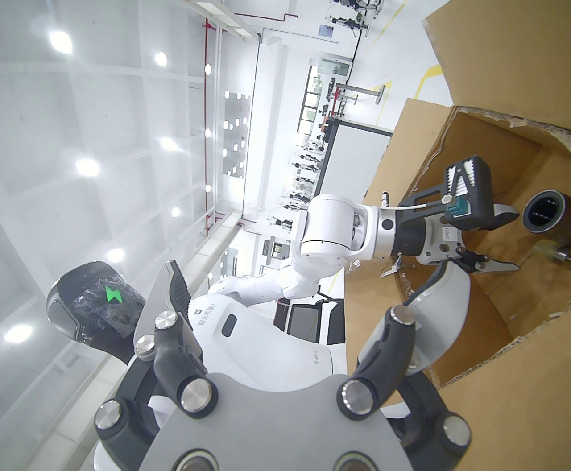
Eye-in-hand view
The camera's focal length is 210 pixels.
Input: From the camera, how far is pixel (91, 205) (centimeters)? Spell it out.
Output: three hundred thirty-three centimetres
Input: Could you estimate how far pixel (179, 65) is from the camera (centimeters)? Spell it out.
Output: three hundred ninety-one centimetres
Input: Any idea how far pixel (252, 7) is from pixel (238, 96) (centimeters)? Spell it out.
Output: one hundred sixty-eight centimetres
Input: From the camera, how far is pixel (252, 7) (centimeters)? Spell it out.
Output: three hundred ninety-two centimetres
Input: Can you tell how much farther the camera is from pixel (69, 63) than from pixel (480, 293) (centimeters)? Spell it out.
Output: two hundred seventeen centimetres
